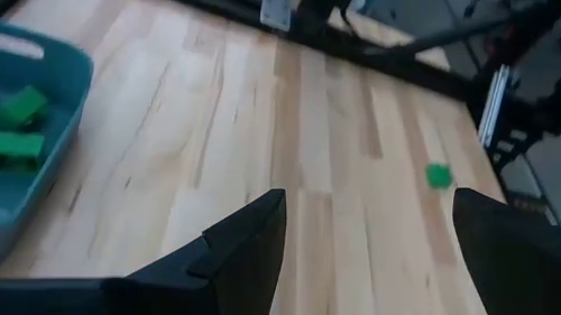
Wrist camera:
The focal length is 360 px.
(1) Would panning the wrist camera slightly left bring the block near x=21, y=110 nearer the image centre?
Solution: Yes.
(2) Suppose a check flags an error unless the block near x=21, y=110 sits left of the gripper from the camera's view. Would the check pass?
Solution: Yes.
